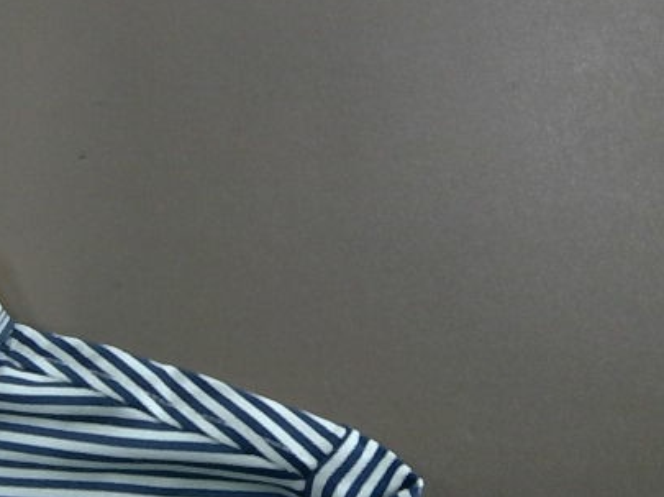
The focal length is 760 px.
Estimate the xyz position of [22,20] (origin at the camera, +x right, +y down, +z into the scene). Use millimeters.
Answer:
(-118, -87, 288)

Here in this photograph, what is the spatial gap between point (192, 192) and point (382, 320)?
0.259ft

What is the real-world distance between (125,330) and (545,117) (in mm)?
154

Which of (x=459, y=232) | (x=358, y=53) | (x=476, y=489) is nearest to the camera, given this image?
(x=476, y=489)

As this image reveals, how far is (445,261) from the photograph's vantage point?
9.45 inches

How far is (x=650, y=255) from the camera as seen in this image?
0.233m

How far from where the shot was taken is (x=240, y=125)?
10.35 inches

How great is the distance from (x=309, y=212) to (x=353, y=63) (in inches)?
2.19

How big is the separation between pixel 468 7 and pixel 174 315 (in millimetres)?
144

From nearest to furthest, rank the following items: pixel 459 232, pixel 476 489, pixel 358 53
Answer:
pixel 476 489, pixel 459 232, pixel 358 53

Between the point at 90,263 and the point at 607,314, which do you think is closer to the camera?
the point at 607,314

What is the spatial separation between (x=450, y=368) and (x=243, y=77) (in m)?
0.123

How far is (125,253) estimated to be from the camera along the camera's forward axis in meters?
0.256

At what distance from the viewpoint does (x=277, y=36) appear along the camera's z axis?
271 millimetres

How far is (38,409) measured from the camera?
0.241 m

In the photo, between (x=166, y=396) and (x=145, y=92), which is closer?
(x=166, y=396)

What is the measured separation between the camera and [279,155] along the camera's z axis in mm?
258

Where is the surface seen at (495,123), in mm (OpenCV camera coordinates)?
(53, -41, 251)

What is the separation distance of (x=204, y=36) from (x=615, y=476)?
199 millimetres

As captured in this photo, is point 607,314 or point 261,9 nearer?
point 607,314

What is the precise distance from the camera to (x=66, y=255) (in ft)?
0.850

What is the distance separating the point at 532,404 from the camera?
225mm

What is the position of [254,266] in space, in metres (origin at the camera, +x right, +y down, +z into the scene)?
(-0.025, 0.006, 0.248)
